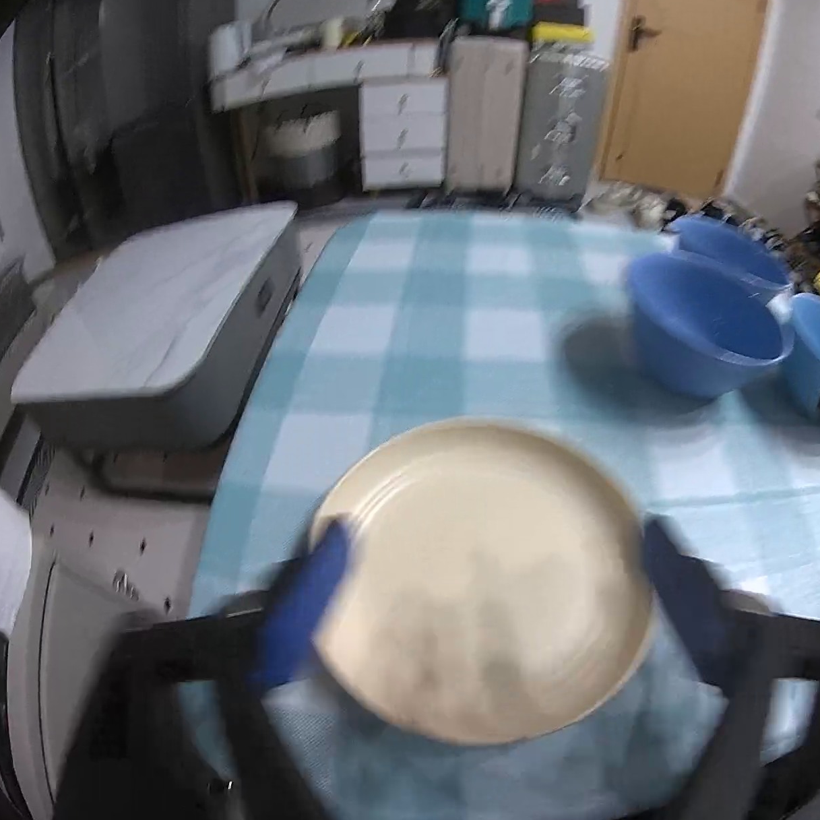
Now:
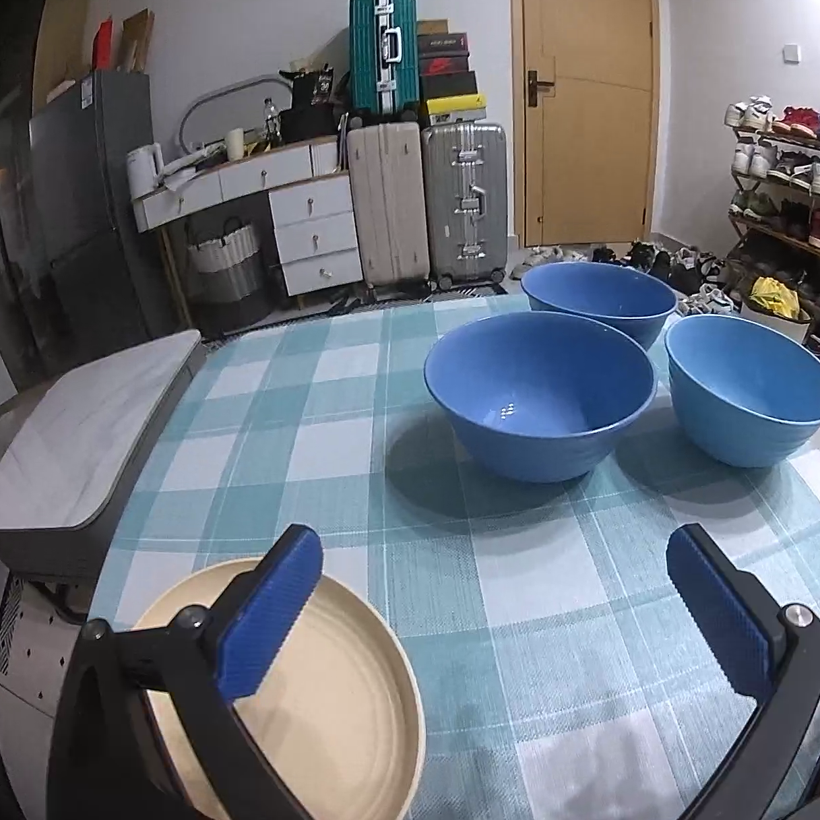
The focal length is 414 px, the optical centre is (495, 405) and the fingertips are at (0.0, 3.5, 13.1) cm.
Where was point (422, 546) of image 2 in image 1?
[602, 429]
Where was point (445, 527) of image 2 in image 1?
[618, 418]
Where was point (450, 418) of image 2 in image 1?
[639, 329]
